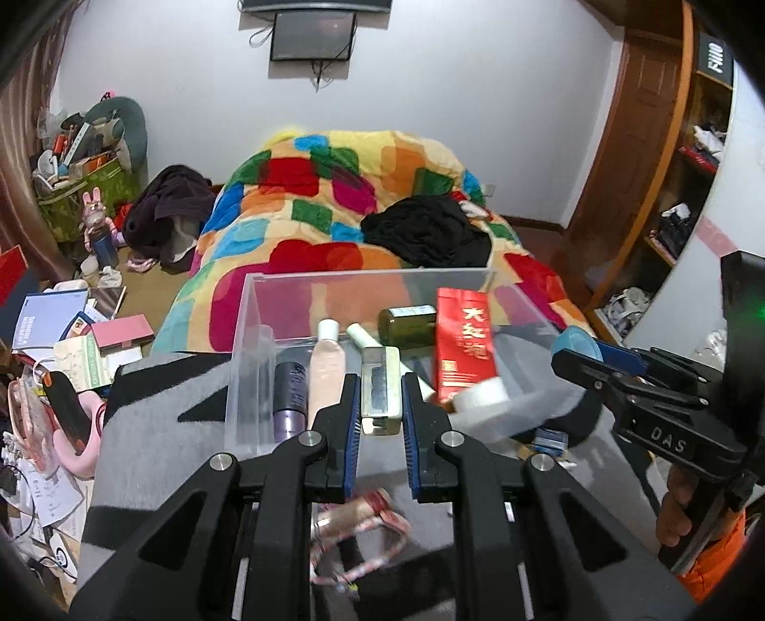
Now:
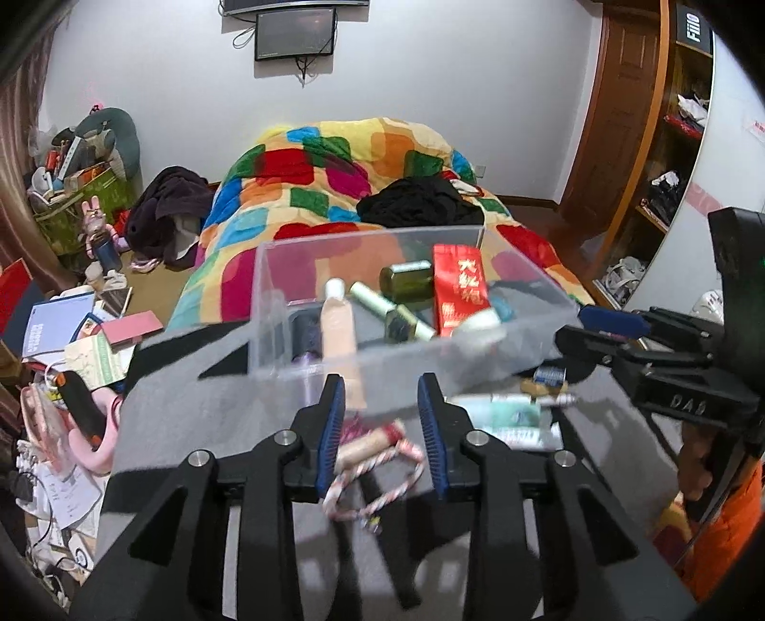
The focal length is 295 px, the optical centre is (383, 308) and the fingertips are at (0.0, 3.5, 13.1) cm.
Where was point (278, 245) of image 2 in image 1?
[268, 279]
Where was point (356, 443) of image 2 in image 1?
[338, 510]
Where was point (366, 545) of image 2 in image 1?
[344, 608]
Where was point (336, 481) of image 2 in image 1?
[317, 544]
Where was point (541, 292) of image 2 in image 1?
[546, 341]
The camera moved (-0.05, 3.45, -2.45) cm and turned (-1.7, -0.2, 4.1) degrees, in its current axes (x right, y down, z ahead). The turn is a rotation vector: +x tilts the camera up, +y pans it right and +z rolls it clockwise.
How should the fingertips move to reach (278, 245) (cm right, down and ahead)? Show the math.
Same point in image 1: (268, 279)
Lens distortion: too large to triangulate
Depth by eye ≈ 26.2 cm
Right of the camera ≈ -9.9 cm
Down from the camera ≈ -5.9 cm
From the fingertips = (right, down, depth) - fingertips = (-9.9, -5.9, 26.2) - (0.0, 3.5, 13.1) = (-9.9, -9.4, 13.1) cm
If I closed now, would that point be between the fingertips? no
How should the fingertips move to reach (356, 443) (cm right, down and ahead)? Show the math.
Same point in image 1: (338, 510)
Lens distortion: too large to triangulate
Depth by eye ≈ 17.9 cm
Right of the camera ≈ -1.8 cm
Down from the camera ≈ 8.9 cm
From the fingertips = (right, down, depth) - fingertips = (-1.8, 8.9, 17.9) - (0.0, 3.5, 13.1) = (-1.8, 5.4, 4.8) cm
If I closed now, would that point be between the fingertips? no
